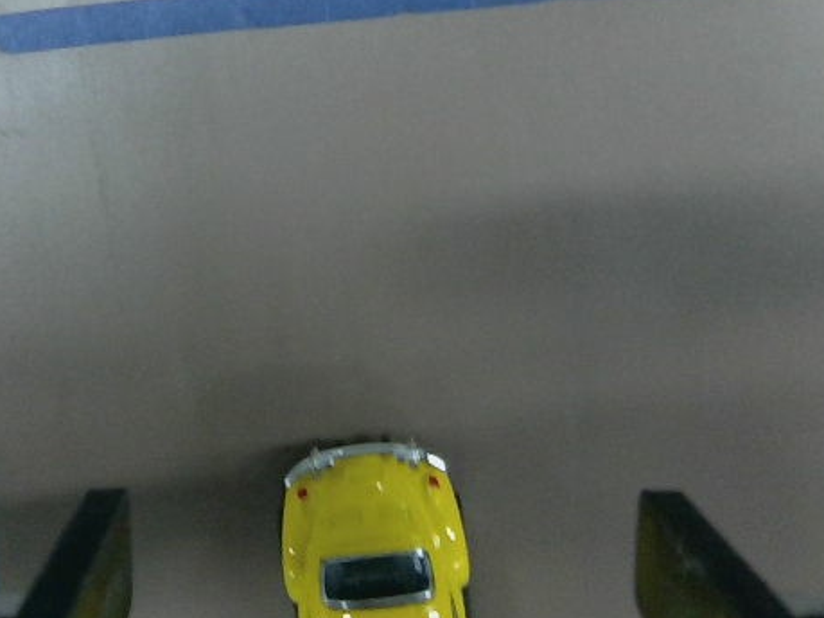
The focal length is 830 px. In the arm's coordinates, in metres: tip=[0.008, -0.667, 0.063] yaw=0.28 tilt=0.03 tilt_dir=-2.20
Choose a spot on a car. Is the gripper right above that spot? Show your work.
Car: at (376, 559)
Spot straight below the gripper: (364, 393)
Gap right in the image ≈ 0.001 m
Gap up in the image ≈ -0.027 m
Image right, in the arm's axes = (cos(yaw), sin(yaw)) = (cos(0.28), sin(0.28)) = (0.961, 0.276)
Image up, in the arm's axes = (-sin(yaw), cos(yaw)) = (-0.276, 0.961)
Move = gap right * image right + gap up * image up = 0.001 * (0.961, 0.276) + (-0.027) * (-0.276, 0.961) = (0.008, -0.026) m
New position = tip + move = (0.008, -0.667) + (0.008, -0.026) = (0.016, -0.693) m
Distance to move = sqrt(0.008^2 + (-0.026)^2) = 0.027 m
Lined up (within 0.02 m)? 0.027 >= 0.02, so no
